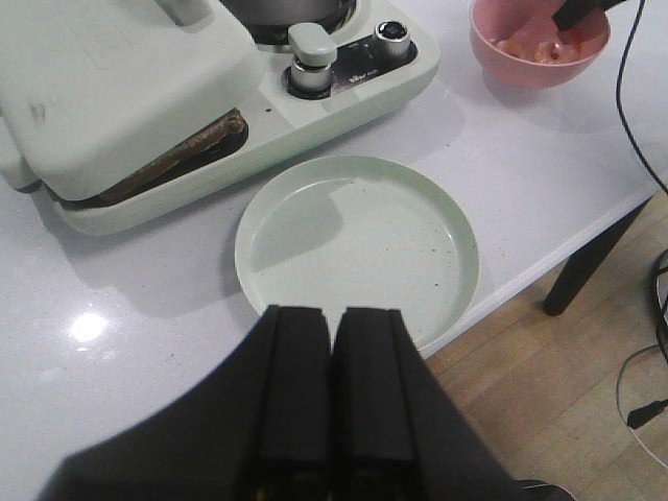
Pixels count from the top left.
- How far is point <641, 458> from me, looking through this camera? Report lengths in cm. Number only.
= 108.6
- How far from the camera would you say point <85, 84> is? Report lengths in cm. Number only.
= 33.5
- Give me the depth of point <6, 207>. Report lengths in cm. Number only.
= 41.3
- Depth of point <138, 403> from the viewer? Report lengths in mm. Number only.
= 331
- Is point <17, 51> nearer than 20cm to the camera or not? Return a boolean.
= false
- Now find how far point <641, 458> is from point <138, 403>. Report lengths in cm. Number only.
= 114.4
